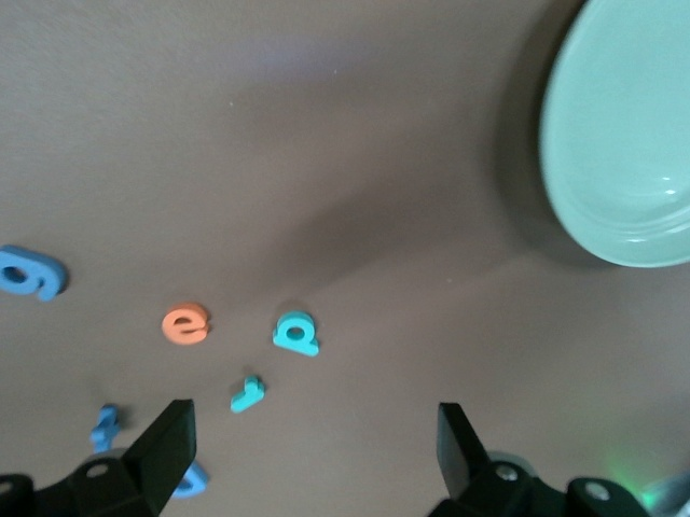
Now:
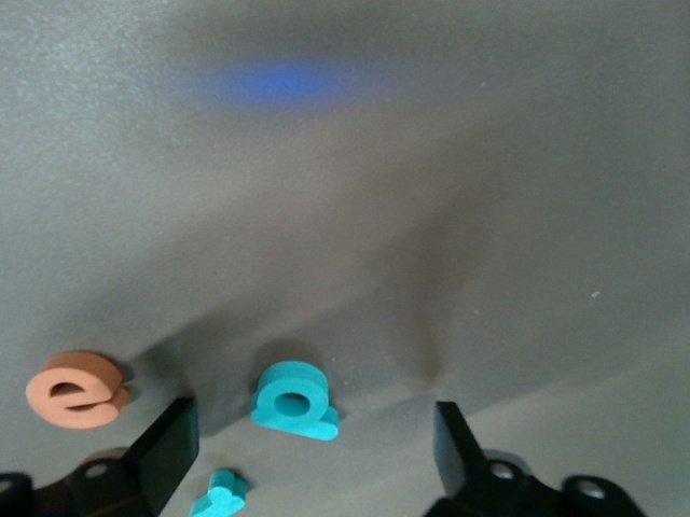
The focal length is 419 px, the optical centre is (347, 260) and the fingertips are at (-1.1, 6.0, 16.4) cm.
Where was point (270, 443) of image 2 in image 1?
[280, 358]
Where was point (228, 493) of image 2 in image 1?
[255, 387]
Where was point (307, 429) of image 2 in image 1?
[302, 348]
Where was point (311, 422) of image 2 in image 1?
[304, 344]
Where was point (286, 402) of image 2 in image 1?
[292, 332]
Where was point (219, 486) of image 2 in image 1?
[251, 382]
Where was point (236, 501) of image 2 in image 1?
[259, 392]
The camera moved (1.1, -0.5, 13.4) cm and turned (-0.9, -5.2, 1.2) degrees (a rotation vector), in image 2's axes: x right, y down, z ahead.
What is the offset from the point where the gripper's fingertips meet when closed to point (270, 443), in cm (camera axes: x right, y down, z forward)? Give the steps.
Match in image 1: (280, 358)
Lens distortion: small
With the camera's turn undone = (280, 358) rotated by (0.9, 5.2, -1.2) degrees = (321, 351)
Parallax in y = 351 - 443 = -92 px
Pixels from centre = 351 - 260 = 91 px
Depth = (focal length * move down - pixels from centre * move ahead) / parallax = (419 * (-0.5) - 91 * 13.4) / (-92) = (-209.5 - 1219.4) / (-92) = -1428.9 / (-92) = 15.5 cm
Right of the camera = (x - centre x) * depth / focal length = (270 - 347) * 15.5 / 419 = -2.8 cm
Down from the camera = (y - centre y) * depth / focal length = (443 - 260) * 15.5 / 419 = 6.8 cm
From the fingertips = (right, down, depth) - fingertips = (-2.8, 6.8, 15.5) - (-1.1, 6.0, 16.4) = (-1.7, 0.8, -0.9) cm
Between the fingers? yes
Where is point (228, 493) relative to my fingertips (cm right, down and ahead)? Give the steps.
Match in image 1: (255, 387)
Lens distortion: small
With the camera's turn undone = (255, 387) rotated by (0.9, 5.2, -1.2) degrees = (297, 379)
Parallax in y = 379 - 493 = -114 px
Pixels from centre = 379 - 260 = 119 px
Depth = (focal length * move down - pixels from centre * move ahead) / parallax = (419 * (-0.5) - 119 * 13.4) / (-114) = (-209.5 - 1594.6) / (-114) = -1804.1 / (-114) = 15.8 cm
Right of the camera ~ -4.6 cm
Down from the camera ~ 8.9 cm
From the fingertips = (right, down, depth) - fingertips = (-4.6, 8.9, 15.8) - (-1.1, 6.0, 16.4) = (-3.5, 2.9, -0.6) cm
Between the fingers? no
